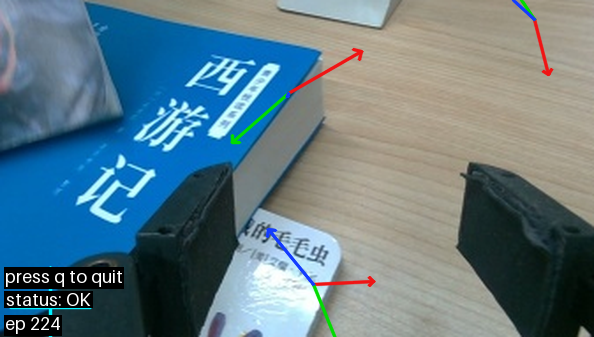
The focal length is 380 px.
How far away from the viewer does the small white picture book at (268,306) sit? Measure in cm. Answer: 13.9 centimetres.
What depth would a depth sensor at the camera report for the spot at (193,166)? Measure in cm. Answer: 14.0 centimetres.
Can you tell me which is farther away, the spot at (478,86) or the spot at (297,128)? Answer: The spot at (478,86).
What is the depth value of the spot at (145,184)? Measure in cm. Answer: 13.9 centimetres.
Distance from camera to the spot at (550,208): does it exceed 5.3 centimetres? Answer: Yes.
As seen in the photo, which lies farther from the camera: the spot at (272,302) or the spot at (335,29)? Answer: The spot at (335,29).
